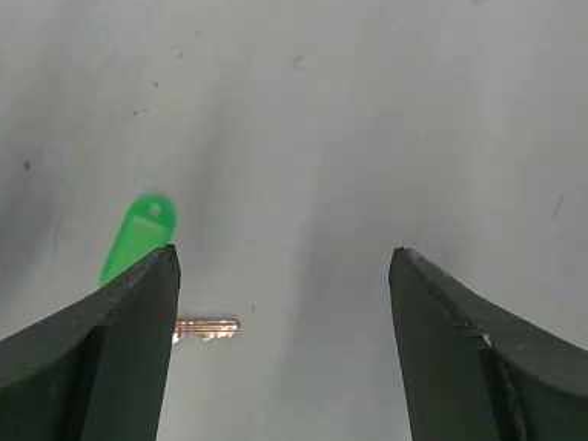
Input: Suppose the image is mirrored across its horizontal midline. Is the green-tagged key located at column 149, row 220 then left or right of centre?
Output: left
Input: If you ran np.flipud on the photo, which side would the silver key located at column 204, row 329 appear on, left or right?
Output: left
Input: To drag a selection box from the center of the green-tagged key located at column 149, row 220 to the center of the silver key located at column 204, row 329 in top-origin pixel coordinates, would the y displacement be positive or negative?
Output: positive
